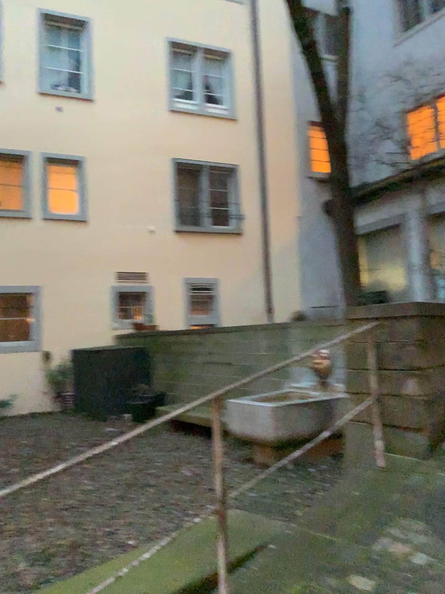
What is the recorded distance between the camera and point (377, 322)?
3035mm

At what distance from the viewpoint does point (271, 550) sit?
2.19 meters

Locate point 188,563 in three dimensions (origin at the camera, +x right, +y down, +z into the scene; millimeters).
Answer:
(-162, 1307, 2354)

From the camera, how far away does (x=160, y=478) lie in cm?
453

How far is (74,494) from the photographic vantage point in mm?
4227

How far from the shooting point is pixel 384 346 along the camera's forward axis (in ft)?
9.89

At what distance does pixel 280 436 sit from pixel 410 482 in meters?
2.16

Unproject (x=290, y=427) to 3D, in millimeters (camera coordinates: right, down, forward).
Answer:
(631, 1261, 4551)

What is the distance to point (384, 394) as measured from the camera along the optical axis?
2973 millimetres

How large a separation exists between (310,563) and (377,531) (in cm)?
35

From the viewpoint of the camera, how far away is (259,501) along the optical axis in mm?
3520

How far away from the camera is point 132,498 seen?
4043mm

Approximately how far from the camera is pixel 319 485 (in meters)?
3.84

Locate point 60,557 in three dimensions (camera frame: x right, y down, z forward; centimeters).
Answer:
(-103, 170, 315)
